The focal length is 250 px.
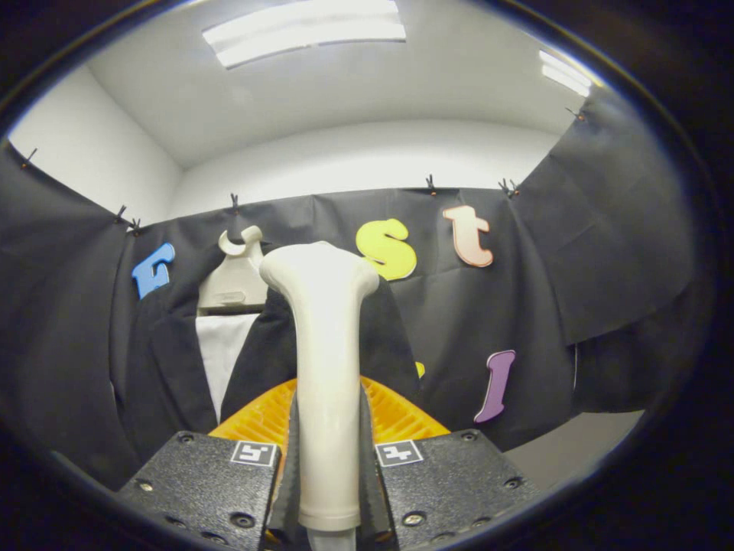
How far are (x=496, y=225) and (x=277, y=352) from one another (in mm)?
938

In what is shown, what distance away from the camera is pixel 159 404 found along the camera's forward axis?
178 mm

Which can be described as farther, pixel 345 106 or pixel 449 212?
pixel 345 106

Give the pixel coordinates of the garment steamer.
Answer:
(326, 383)

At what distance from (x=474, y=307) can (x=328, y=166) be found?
141.3cm

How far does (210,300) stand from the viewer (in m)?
0.282

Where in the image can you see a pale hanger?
[234, 283]

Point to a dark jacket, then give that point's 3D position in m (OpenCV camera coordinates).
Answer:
(165, 360), at (-0.244, 0.122, 0.209)

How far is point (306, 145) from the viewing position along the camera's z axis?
5.539ft

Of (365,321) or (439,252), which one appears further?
(439,252)

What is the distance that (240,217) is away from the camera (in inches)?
34.74

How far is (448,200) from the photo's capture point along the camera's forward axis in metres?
0.922

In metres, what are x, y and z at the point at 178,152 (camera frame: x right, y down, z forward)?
(-1.720, -1.378, 1.515)

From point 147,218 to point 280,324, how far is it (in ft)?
6.628

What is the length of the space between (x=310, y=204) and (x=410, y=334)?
2.130ft

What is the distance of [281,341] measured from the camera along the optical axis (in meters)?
0.242

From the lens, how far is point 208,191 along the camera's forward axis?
1584 millimetres

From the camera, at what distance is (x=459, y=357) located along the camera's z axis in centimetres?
70.1

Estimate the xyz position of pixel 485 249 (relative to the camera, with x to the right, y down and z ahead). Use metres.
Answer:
(0.439, -0.107, 0.825)

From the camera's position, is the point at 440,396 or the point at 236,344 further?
the point at 440,396
